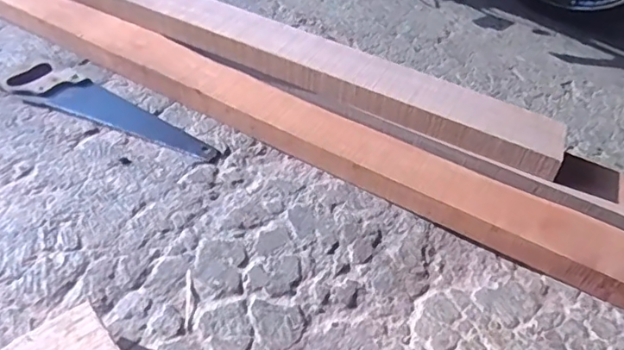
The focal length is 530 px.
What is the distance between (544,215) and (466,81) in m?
0.50

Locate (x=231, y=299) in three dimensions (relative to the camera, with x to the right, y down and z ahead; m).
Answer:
(-0.127, 0.199, 0.866)

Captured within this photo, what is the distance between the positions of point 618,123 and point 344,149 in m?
0.72

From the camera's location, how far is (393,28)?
4.830 ft

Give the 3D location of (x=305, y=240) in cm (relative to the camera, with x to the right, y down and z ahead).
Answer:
(-1.0, 11.7, 95.8)

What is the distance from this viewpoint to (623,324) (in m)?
0.87

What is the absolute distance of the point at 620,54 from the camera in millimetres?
1465

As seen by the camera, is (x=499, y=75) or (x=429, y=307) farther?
(x=499, y=75)

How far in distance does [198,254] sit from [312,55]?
0.49 metres

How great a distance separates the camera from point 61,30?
49.93 inches

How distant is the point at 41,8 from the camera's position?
1.29 m

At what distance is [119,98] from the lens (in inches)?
46.75

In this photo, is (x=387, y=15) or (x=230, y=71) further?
(x=387, y=15)

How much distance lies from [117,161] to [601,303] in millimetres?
927

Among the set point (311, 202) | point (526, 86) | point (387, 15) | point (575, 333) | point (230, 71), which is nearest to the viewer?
point (575, 333)

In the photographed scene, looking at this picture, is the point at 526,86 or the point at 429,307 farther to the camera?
the point at 526,86

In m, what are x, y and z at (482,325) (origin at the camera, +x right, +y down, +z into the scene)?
(0.280, 0.245, 0.859)

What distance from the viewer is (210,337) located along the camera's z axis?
32.32 inches

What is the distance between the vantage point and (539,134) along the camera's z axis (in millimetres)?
1004

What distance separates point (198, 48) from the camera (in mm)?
1208

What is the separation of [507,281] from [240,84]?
0.68 m

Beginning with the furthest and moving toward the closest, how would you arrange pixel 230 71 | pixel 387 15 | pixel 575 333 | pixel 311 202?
1. pixel 387 15
2. pixel 230 71
3. pixel 311 202
4. pixel 575 333

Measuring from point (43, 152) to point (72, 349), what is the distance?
49.1cm
